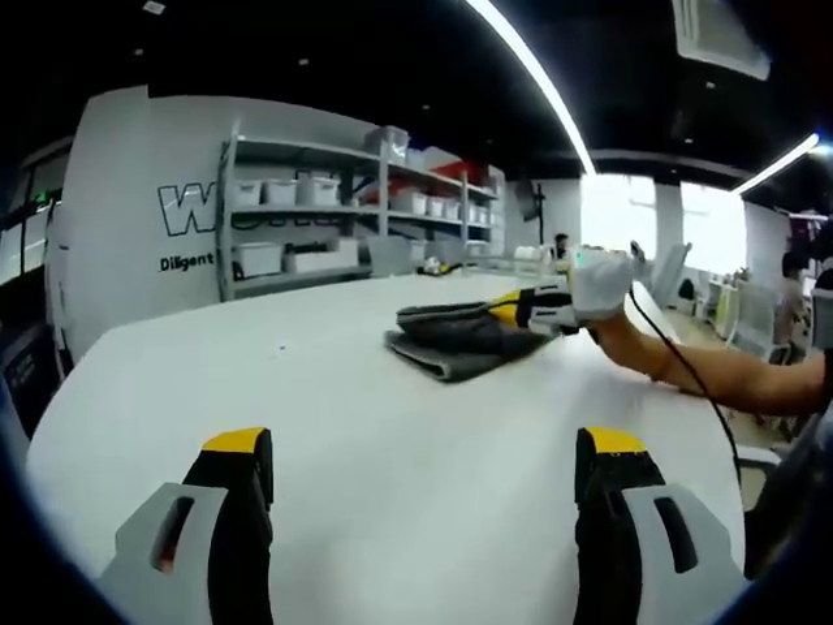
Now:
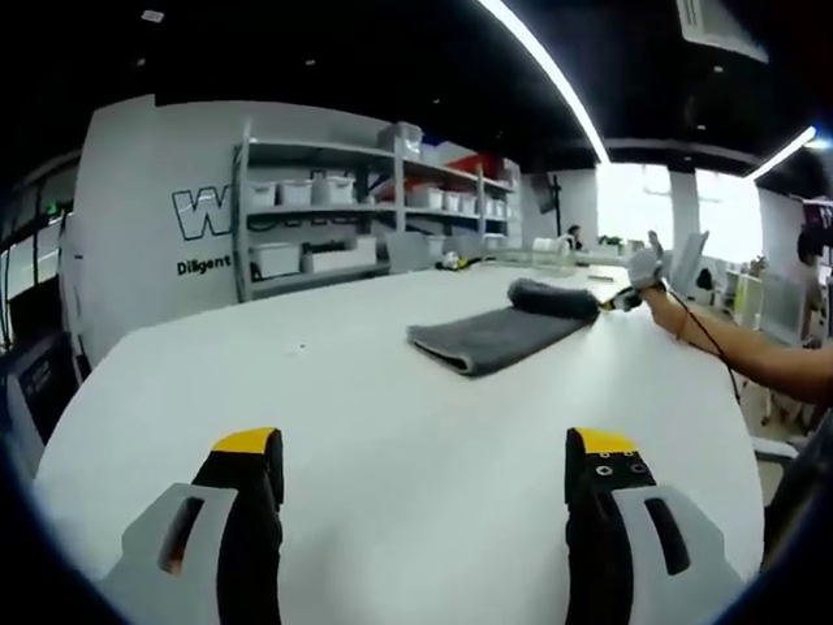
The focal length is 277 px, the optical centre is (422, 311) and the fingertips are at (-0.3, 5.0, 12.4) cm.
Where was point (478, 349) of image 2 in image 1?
[455, 355]
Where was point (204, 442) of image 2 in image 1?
[193, 441]
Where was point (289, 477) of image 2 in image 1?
[277, 477]
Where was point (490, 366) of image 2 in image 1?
[466, 373]
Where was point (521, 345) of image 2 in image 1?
[497, 353]
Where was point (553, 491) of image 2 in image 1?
[541, 497]
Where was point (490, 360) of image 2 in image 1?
[466, 366]
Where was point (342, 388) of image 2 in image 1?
[323, 391]
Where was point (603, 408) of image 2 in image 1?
[580, 416]
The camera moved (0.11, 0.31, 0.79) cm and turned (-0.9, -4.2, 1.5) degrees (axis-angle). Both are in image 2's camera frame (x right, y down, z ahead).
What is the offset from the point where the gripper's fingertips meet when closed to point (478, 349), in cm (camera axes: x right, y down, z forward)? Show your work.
In image 1: (455, 355)
Lens distortion: small
Without the rotation = (455, 355) rotated by (0.9, 4.2, -1.5) degrees = (477, 350)
Disparity in x = 477 − 478 = -1 px, too small to triangulate
Depth ≈ 34.5 cm
Right of the camera = (x − centre x) × depth ÷ focal length = (478 − 422) × 34.5 ÷ 277 = 7.0 cm
Down from the camera = (y − centre y) × depth ÷ focal length = (349 − 311) × 34.5 ÷ 277 = 4.7 cm
Offset = (right, down, depth) − fingertips = (7.0, 4.7, 34.5) − (-0.3, 5.0, 12.4) = (7.3, -0.3, 22.1) cm
Between the fingers? no
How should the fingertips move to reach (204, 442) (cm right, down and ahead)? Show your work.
In image 1: (193, 441)
Lens distortion: too large to triangulate
Depth ≈ 17.1 cm
Right of the camera ≈ -19.8 cm
Down from the camera ≈ 11.8 cm
Offset = (right, down, depth) − fingertips = (-19.8, 11.8, 17.1) − (-0.3, 5.0, 12.4) = (-19.5, 6.8, 4.7) cm
Between the fingers? no
